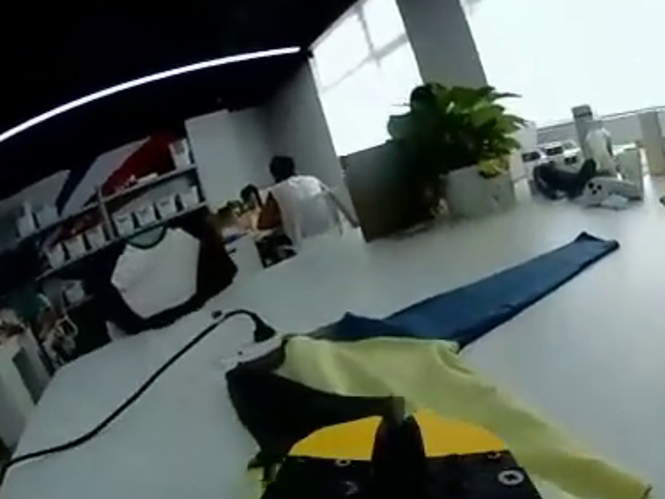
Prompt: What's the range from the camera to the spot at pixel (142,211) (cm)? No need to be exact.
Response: The spot at pixel (142,211) sits about 451 centimetres away.

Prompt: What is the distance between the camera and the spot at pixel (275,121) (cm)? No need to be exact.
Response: Somewhere near 546 centimetres.

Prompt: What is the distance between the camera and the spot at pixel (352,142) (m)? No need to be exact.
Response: About 4.10 metres from the camera.

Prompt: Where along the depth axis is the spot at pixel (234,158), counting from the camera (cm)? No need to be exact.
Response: The camera is 517 centimetres from the spot at pixel (234,158).

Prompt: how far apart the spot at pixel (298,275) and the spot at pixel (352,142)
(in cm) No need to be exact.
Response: The distance is about 342 centimetres.

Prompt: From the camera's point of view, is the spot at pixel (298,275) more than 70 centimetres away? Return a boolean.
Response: true

